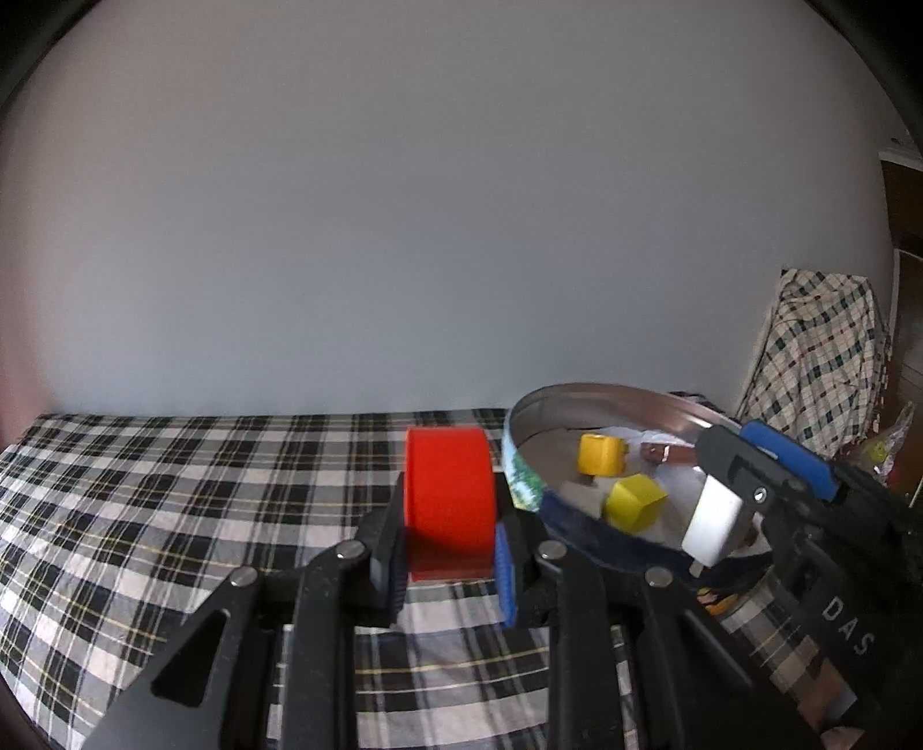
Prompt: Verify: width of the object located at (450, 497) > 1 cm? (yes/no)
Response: Yes

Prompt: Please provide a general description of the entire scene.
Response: A gripper with dark jaws holds a red object above a surface covered with a black-and-white checked cloth. To the right stands a round container with several items inside, including yellow ones. A plain grey wall fills the background, and another checked fabric is visible at the right.

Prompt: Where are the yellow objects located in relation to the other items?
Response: The yellow objects are inside the round container.

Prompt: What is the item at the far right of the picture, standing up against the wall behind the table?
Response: It is a piece of light-coloured checked fabric.

